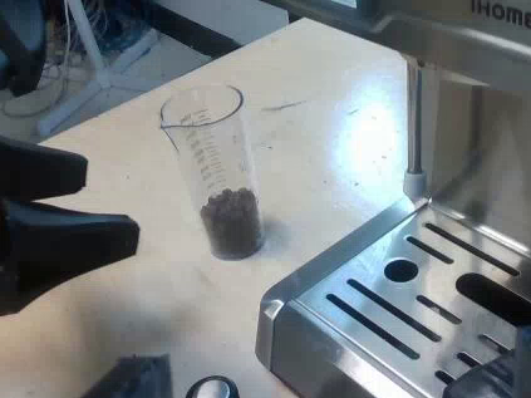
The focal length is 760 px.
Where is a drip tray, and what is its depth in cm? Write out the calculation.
Pixel: (417, 299)
Edges: (300, 394), (501, 237)
Apparent size = sqrt((501 - 300)**2 + (394 - 237)**2) = 255 px
Real size ~ 14.2 cm
Depth = focal length * real size / apparent size = 760 * 14.2 / 255 = 42.3 cm
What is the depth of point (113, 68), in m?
2.34
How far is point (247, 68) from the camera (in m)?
0.75
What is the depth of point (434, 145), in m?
0.43
